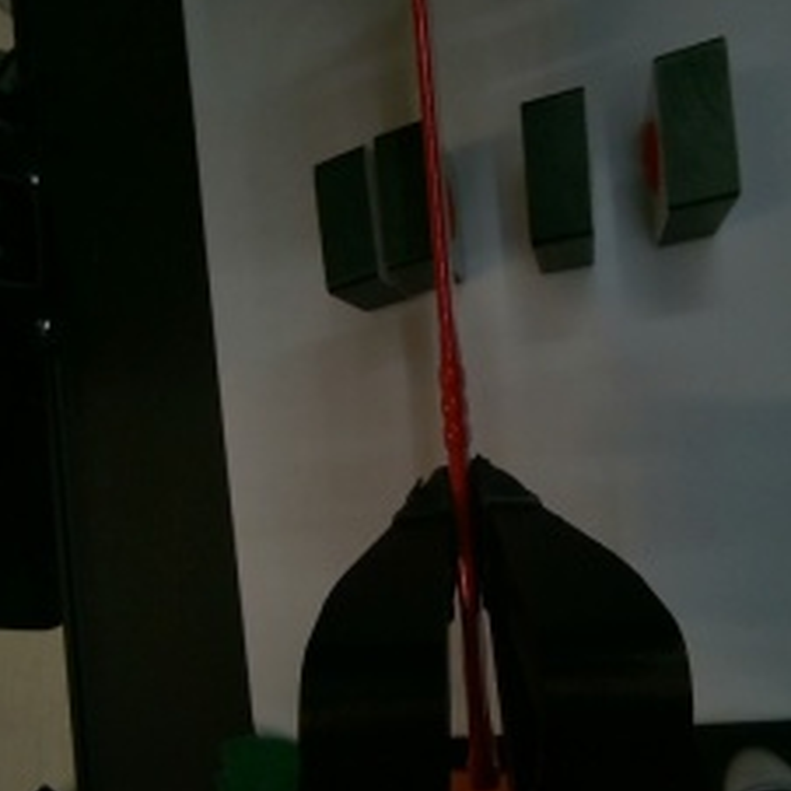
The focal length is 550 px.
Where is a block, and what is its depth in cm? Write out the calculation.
Position in the image: (554, 127)
Opposite edges: (525, 182), (588, 178)
Size in the image = sqrt((588 - 525)**2 + (182 - 178)**2) = 63 px
Actual size ~ 2.0 cm
Distance from the camera = focal length * actual size / size in the image = 550 * 2.0 / 63 = 17.5 cm
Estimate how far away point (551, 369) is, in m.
0.220
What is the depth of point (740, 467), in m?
0.199
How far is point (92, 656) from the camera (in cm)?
29.3
